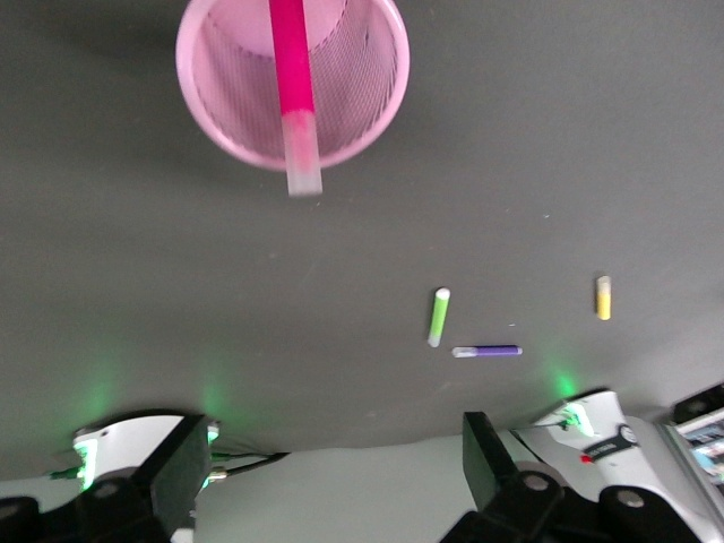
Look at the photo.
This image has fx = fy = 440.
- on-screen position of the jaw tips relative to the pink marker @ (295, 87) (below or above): Below
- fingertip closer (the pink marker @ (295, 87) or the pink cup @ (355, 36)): The pink marker
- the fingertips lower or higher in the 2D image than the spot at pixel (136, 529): Higher
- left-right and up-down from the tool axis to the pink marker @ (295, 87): Left by 2.0 cm and up by 14.0 cm
